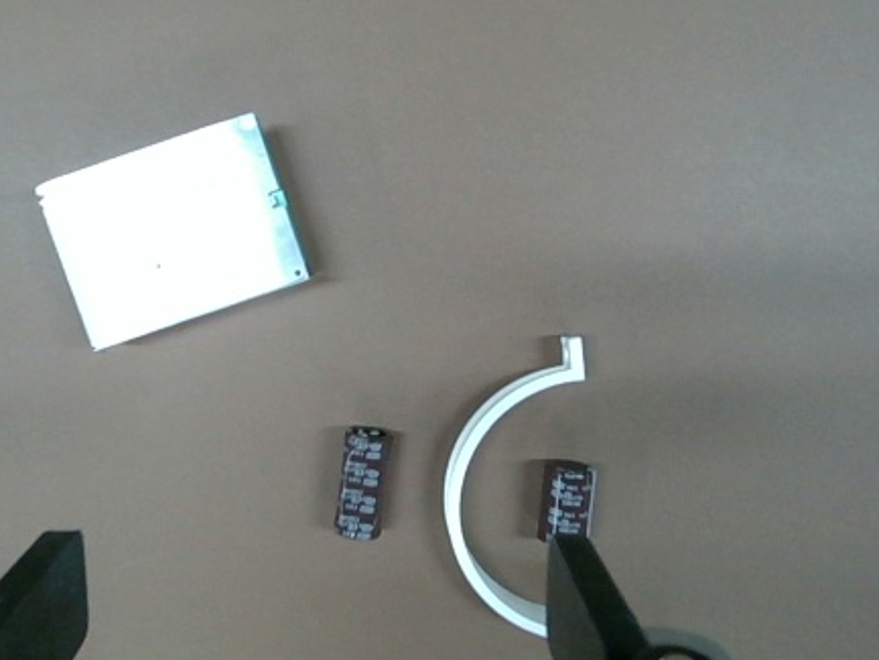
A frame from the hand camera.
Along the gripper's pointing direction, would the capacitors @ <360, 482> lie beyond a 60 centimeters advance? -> No
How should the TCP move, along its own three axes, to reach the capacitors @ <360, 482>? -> 0.7 centimeters right, 8.1 centimeters down, 29.0 centimeters forward
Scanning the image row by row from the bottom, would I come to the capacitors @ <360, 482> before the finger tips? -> No
